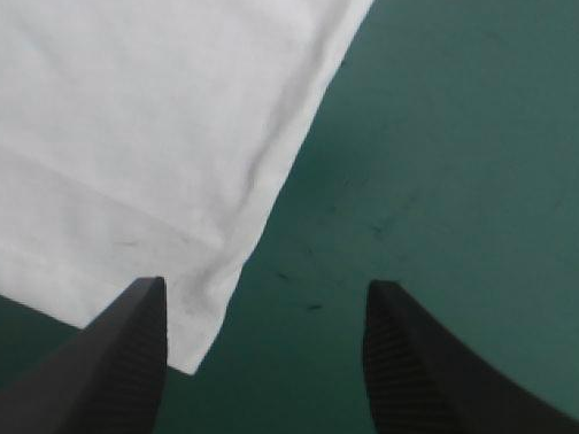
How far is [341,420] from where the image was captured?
24.4 cm

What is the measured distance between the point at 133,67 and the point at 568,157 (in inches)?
6.56

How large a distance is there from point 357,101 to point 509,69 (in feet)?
0.186

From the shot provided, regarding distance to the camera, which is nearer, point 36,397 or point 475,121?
point 36,397

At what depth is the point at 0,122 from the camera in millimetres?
205

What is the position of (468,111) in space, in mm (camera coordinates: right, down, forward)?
(67, -40, 215)

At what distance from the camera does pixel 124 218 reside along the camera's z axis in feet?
0.714

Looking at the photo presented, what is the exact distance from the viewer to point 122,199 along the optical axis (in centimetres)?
21.5

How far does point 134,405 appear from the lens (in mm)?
100

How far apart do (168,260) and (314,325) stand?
0.064 metres

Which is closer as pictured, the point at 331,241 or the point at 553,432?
the point at 553,432

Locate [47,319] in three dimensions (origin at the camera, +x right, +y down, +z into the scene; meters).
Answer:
(-0.097, 0.041, 0.227)

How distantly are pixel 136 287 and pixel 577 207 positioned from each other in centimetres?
18.3

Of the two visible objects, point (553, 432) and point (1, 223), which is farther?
point (1, 223)

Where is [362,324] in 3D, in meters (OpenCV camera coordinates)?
(0.029, 0.043, 0.234)

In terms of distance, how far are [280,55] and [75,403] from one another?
15.4cm

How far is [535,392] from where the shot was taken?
24.6 centimetres

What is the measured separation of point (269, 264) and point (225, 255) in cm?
1.8

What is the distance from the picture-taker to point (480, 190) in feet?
0.730

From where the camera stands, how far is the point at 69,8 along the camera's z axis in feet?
0.643

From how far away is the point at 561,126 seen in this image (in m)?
0.219
